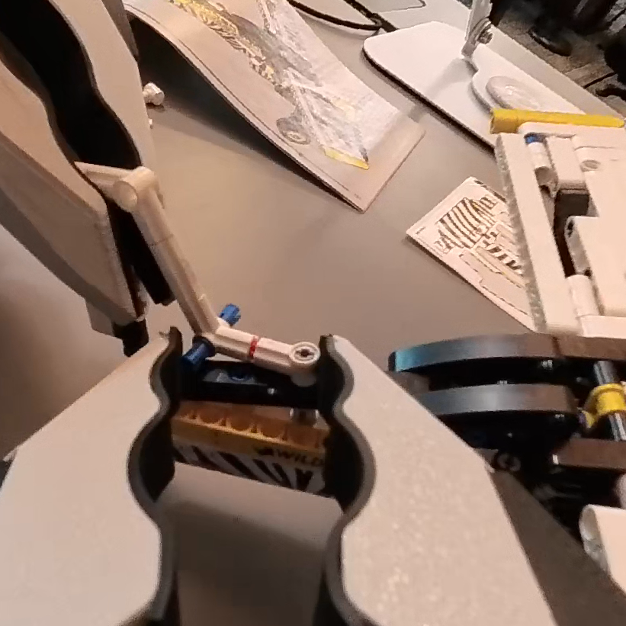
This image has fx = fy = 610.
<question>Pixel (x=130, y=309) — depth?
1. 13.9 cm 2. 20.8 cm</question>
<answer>1. 13.9 cm</answer>
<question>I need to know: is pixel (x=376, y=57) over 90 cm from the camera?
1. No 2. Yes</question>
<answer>1. No</answer>
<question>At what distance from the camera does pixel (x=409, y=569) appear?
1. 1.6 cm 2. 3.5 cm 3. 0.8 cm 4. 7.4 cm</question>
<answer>4. 7.4 cm</answer>
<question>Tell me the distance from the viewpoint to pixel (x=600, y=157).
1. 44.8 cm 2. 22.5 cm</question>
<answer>2. 22.5 cm</answer>
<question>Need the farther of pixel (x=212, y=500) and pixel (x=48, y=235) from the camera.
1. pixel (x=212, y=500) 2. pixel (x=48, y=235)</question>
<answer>1. pixel (x=212, y=500)</answer>
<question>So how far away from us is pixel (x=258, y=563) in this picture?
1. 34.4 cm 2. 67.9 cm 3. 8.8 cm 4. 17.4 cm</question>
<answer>4. 17.4 cm</answer>
